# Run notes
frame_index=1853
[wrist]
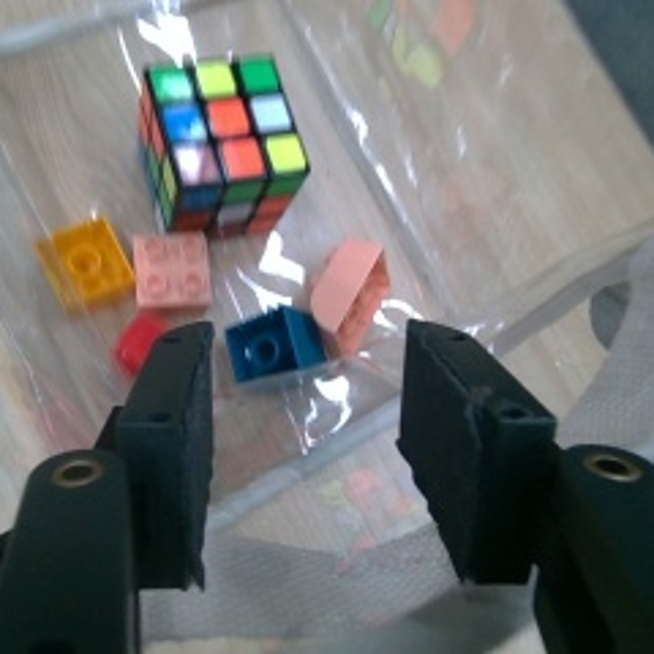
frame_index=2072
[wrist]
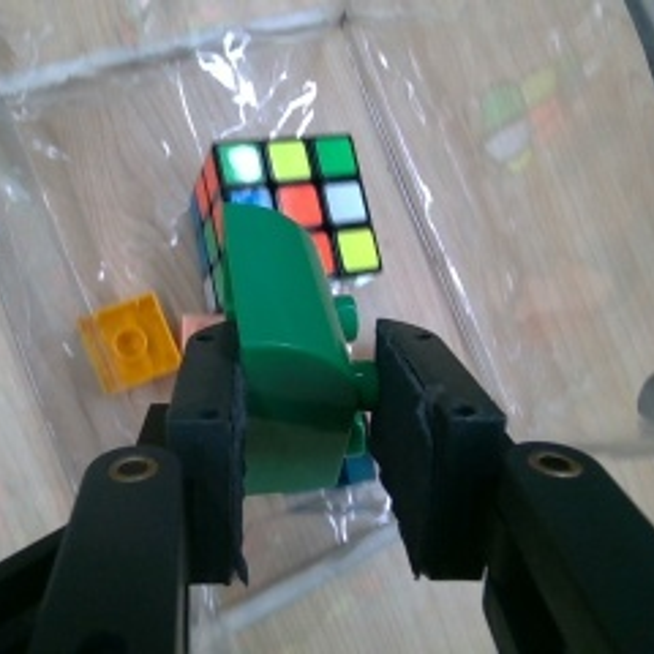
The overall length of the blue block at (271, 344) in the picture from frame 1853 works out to 0.040 metres.
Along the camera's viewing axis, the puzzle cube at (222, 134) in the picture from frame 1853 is 0.231 metres out.
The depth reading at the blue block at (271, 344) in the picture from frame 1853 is 0.254 metres.
